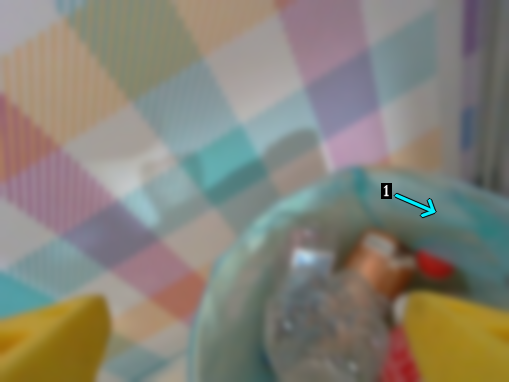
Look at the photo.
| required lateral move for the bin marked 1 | right |
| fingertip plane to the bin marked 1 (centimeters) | 15.6 |
